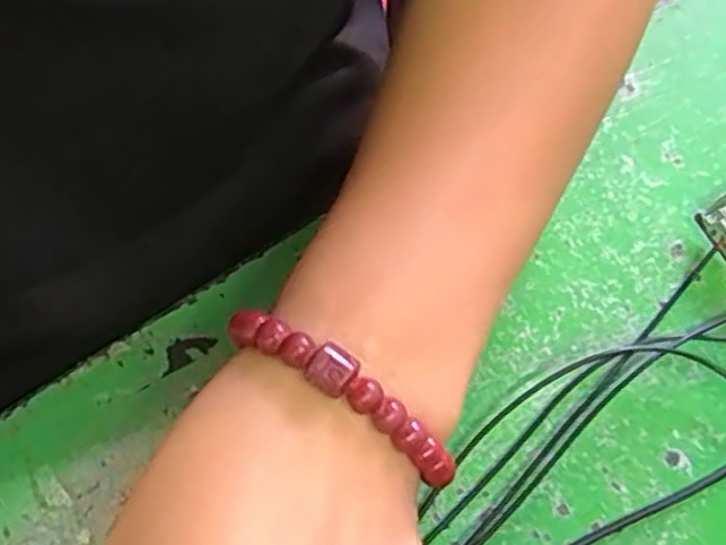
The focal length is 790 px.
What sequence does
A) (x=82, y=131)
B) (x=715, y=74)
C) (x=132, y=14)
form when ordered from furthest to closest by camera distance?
(x=715, y=74) > (x=82, y=131) > (x=132, y=14)

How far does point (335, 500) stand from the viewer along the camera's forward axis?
0.561 feet

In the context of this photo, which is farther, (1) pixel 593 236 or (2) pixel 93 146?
(1) pixel 593 236

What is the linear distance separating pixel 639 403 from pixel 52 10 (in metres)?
0.208

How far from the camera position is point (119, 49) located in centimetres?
17.4

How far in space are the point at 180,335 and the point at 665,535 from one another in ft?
0.558

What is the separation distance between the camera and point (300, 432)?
0.565 feet

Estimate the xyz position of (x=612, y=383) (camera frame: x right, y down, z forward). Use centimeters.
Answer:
(8.3, 3.7, 25.9)

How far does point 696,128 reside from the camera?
1.013 feet

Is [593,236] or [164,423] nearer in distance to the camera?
[164,423]

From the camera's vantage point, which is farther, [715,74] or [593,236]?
[715,74]

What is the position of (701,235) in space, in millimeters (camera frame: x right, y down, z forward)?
(124, -13, 285)

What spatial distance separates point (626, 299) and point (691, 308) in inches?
0.90

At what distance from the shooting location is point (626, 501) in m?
0.245

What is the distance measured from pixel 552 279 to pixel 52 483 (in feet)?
0.589

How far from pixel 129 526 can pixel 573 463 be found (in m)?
0.140

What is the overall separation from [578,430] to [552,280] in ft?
0.177

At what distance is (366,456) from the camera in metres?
0.177

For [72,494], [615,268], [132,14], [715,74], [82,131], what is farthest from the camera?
[715,74]

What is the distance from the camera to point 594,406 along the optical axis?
259 mm

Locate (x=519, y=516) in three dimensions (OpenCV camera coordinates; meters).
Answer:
(0.049, 0.076, 0.244)

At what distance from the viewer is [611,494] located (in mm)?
246

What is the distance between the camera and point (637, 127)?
12.12 inches
